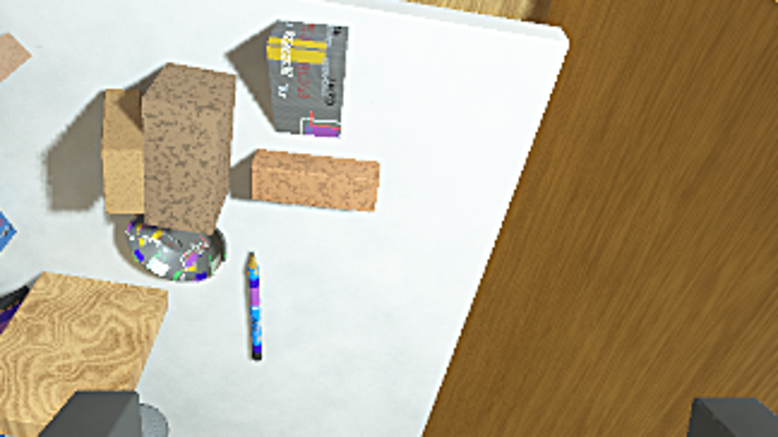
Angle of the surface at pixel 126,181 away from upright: 71 deg
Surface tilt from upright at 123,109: 0 deg
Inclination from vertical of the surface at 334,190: 89 deg
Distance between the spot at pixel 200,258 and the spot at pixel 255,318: 74 mm
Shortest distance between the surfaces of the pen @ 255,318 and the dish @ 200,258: 22 mm
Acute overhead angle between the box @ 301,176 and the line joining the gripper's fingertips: 5 deg
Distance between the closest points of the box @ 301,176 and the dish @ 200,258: 40 mm
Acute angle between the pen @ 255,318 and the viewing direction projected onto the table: 5 deg
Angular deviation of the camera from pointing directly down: 37 deg
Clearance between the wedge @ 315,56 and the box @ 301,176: 14 mm
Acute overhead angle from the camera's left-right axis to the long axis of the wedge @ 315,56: 83 deg
